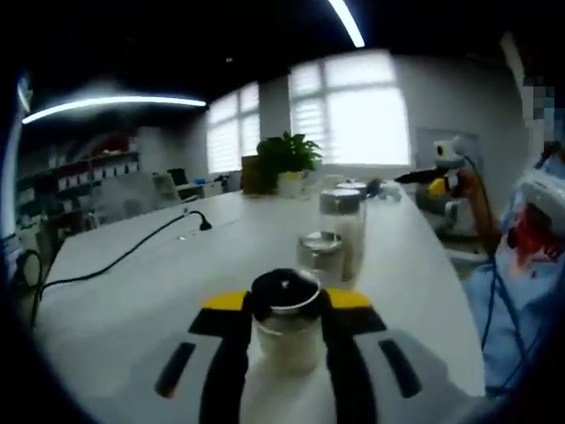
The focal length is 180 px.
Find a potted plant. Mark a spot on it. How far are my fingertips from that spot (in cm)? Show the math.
Where the fingertips would meet: pixel (283, 280), depth ~ 12.4 cm
Potted plant: pixel (289, 155), depth ~ 101.3 cm
Ahead = object depth - fingertip depth = 101.3 - 12.4 = 88.9 cm
Right of the fingertips ~ 1.4 cm
Down from the fingertips ~ -35.8 cm
Total distance = sqrt(ahead**2 + right**2 + down**2) = sqrt(88.9**2 + 1.4**2 + (-35.8)**2) = 95.8 cm
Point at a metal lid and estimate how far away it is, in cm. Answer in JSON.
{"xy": [340, 200], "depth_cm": 21.8}
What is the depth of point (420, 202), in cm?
166.9
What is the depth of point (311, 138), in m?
2.654
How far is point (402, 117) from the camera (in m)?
1.876
